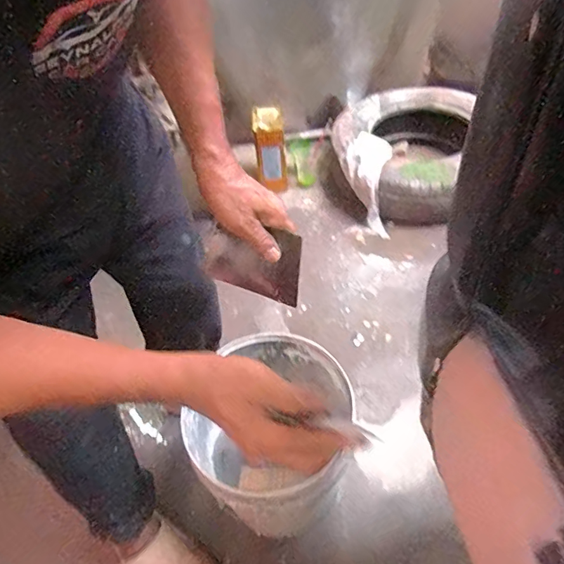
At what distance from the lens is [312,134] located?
5.780ft

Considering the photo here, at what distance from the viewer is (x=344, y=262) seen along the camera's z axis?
140.6 cm

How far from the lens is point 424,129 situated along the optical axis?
1723mm

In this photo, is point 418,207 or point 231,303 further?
point 418,207

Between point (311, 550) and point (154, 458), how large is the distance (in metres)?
0.377

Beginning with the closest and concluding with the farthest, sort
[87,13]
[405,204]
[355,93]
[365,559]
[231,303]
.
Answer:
[87,13], [365,559], [231,303], [405,204], [355,93]

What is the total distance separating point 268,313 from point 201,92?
89.5 centimetres

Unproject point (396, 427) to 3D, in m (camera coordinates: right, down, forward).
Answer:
(0.260, 0.333, 1.042)

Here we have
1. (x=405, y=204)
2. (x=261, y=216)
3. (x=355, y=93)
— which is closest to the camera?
(x=261, y=216)

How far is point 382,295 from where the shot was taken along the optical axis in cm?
131.2

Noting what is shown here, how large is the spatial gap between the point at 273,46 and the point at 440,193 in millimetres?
895

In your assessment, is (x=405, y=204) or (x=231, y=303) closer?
(x=231, y=303)

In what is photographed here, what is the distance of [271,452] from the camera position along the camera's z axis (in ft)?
1.153

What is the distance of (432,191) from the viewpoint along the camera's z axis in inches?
53.04

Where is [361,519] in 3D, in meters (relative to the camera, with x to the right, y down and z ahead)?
(0.165, 0.491, 0.940)

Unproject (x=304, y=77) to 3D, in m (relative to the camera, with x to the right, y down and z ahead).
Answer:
(0.086, -0.768, 1.747)

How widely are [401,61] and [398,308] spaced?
3.737ft

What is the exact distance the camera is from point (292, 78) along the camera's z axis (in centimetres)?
176.2

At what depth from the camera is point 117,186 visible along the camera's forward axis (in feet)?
1.933

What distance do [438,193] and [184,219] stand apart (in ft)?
2.967

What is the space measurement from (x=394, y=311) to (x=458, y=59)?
110.7 cm

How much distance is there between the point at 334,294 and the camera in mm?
1328

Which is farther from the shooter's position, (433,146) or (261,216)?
(433,146)
